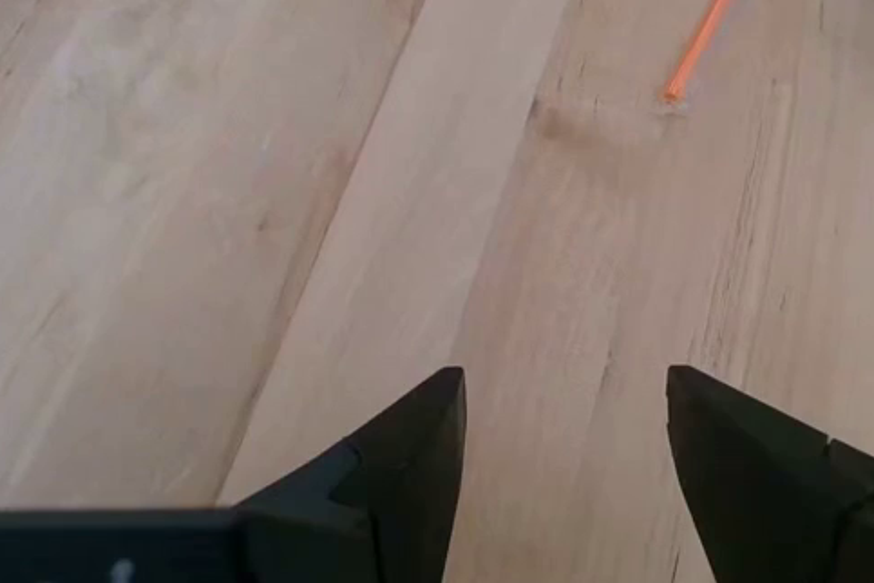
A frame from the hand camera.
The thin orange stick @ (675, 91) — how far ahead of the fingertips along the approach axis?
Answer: 12.8 centimeters.
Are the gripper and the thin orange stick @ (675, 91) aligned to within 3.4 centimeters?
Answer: No.
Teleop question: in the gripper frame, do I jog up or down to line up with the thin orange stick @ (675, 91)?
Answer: Up.
